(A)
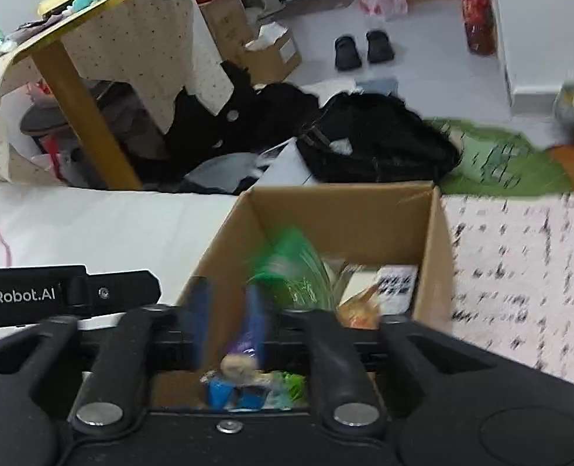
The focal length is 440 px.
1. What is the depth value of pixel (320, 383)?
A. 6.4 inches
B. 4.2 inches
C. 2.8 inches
C. 2.8 inches
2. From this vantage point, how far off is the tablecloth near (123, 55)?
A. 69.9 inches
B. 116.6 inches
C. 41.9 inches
C. 41.9 inches
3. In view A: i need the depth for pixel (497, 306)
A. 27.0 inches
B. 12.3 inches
B. 12.3 inches
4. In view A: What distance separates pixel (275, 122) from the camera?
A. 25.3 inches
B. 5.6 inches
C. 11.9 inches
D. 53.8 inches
D. 53.8 inches
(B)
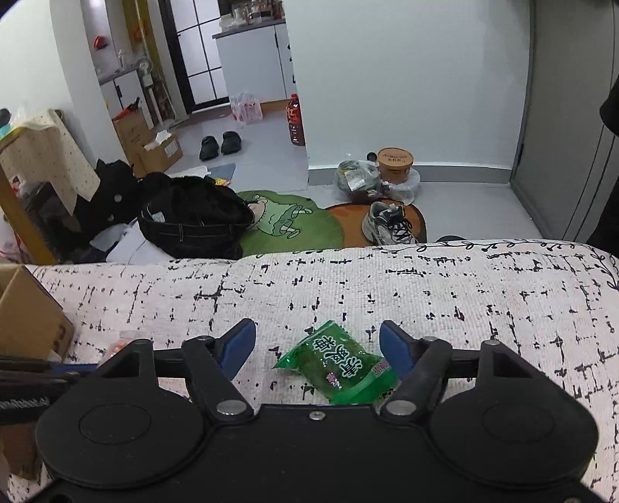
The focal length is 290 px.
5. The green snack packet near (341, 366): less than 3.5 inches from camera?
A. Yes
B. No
B. No
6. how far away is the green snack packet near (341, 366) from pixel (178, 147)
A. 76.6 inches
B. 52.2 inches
A. 76.6 inches
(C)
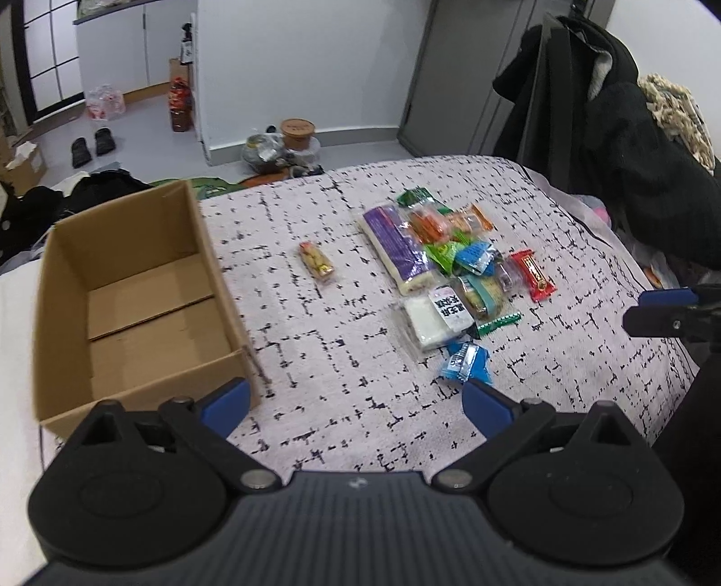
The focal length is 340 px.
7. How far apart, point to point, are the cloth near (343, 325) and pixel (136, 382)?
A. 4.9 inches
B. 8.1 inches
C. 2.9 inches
B. 8.1 inches
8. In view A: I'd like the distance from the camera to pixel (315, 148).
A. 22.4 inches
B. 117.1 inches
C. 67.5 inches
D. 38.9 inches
D. 38.9 inches
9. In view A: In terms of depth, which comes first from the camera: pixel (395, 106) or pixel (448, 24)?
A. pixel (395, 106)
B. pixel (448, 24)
A. pixel (395, 106)
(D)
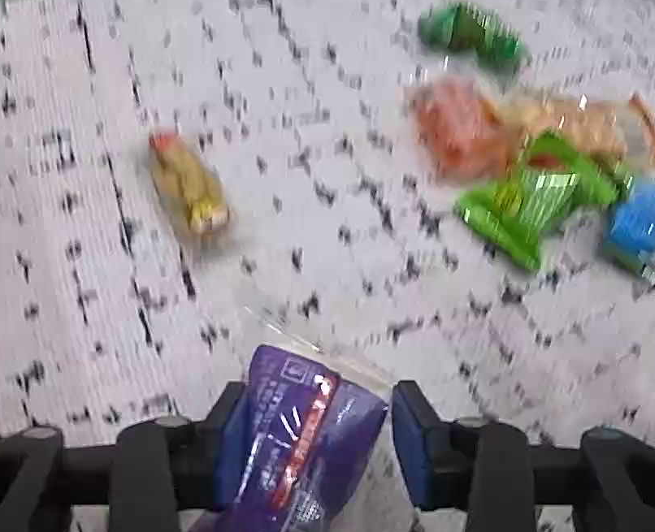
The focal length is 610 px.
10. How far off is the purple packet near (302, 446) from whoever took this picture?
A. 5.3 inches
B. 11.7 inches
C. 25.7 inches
A. 5.3 inches
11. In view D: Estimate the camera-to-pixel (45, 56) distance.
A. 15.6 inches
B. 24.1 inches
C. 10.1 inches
C. 10.1 inches
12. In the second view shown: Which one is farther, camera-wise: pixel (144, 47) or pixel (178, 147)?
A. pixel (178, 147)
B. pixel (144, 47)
B. pixel (144, 47)
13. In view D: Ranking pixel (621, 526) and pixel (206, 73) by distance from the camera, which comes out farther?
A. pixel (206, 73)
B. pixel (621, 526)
A. pixel (206, 73)
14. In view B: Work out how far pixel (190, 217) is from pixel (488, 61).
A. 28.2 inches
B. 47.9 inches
B. 47.9 inches
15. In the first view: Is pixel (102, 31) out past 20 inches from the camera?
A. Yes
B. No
A. Yes
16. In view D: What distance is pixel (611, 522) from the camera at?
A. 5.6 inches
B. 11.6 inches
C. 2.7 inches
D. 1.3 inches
C. 2.7 inches
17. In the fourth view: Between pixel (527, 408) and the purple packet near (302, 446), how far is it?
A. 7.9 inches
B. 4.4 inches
B. 4.4 inches
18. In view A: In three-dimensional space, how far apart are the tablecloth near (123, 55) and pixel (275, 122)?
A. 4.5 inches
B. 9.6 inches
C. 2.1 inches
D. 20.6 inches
D. 20.6 inches
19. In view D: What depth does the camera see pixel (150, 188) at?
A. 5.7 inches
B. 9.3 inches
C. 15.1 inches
B. 9.3 inches
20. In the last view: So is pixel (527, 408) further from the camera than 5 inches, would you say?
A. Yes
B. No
A. Yes
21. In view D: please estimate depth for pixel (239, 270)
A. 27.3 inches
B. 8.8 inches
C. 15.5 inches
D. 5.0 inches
B. 8.8 inches
